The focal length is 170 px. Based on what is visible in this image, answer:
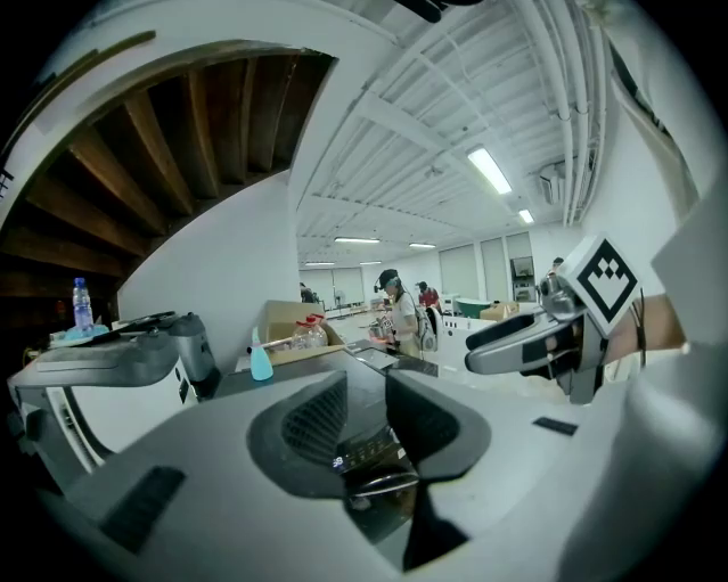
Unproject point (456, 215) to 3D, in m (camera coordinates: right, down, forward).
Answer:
(2.157, -1.759, 3.528)

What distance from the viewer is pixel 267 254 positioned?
1.527 metres

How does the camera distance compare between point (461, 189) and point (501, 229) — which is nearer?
point (461, 189)

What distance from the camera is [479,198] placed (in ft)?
8.701

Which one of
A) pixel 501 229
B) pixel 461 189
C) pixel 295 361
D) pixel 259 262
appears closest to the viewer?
pixel 295 361

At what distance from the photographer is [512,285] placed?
14.107 ft

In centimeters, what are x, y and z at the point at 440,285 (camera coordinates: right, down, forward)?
(253.0, -18.4, 540.0)

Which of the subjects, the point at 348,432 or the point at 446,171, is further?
the point at 446,171

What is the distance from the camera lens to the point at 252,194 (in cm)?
137.4

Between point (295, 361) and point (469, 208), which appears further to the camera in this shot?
point (469, 208)

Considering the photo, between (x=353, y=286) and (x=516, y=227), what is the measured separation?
5.730 m

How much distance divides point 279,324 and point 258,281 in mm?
465

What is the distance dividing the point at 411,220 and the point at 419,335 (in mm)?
3013

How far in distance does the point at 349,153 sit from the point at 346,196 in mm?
1006

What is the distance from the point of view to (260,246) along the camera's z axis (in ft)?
4.844

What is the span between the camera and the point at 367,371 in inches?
24.17

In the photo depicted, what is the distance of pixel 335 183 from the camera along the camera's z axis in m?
2.145

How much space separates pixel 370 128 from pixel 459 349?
3.339m

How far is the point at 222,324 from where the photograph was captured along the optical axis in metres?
1.269

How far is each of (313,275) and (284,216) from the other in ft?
14.749

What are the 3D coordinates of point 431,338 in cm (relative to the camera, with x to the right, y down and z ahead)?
(62.4, 44.8, 150.7)

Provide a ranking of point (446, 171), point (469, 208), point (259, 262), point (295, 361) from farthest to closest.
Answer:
point (469, 208) > point (446, 171) > point (259, 262) > point (295, 361)

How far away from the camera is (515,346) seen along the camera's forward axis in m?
0.116
